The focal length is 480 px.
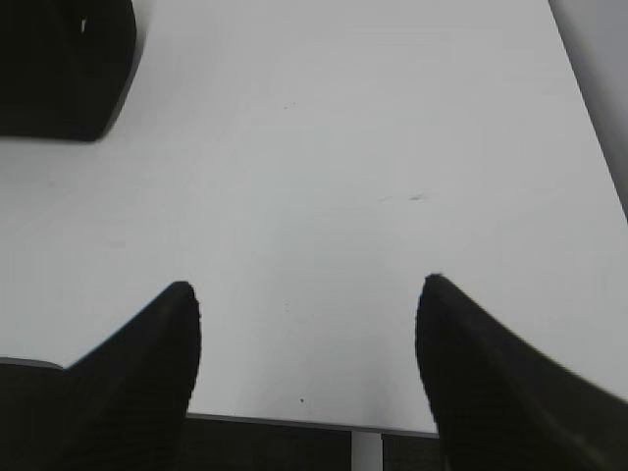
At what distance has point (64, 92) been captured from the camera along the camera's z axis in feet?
1.248

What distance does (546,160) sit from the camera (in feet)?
1.393

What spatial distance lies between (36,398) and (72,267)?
12.42 inches

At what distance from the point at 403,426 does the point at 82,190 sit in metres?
0.299

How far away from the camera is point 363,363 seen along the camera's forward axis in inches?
12.89

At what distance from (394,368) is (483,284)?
0.310 feet

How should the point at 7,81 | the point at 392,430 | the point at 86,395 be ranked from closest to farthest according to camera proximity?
the point at 86,395
the point at 392,430
the point at 7,81

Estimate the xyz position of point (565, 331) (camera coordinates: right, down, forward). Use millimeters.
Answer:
(176, 80, 343)

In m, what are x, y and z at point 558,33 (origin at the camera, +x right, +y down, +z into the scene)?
(0.261, -0.198, 0.522)

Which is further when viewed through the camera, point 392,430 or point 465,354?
point 392,430

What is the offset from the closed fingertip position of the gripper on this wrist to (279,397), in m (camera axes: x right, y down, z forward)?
(-0.023, 0.092, 0.193)

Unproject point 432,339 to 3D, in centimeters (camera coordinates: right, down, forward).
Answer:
(2.6, 2.7, 10.9)

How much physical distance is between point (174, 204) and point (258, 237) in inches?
2.96

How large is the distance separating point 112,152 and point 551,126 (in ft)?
1.288

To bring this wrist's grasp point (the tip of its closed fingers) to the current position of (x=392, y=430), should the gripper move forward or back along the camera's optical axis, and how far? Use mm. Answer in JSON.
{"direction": "forward", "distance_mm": 185}

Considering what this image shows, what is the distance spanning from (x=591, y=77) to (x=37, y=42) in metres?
0.501

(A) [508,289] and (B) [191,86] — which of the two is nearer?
(A) [508,289]

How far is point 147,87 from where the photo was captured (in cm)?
44.9

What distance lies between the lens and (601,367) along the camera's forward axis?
331 millimetres

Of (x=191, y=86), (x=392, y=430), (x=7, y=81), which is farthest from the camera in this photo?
(x=191, y=86)

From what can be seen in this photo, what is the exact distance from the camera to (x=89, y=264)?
0.358m

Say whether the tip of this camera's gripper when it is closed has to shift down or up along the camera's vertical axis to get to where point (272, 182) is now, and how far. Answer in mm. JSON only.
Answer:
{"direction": "up", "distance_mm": 55}

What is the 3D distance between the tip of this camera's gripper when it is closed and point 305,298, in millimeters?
231

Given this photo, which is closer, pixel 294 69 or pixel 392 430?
pixel 392 430

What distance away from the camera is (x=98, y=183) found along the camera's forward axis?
1.292 ft

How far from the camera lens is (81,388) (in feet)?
0.243

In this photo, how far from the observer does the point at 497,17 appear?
528 millimetres
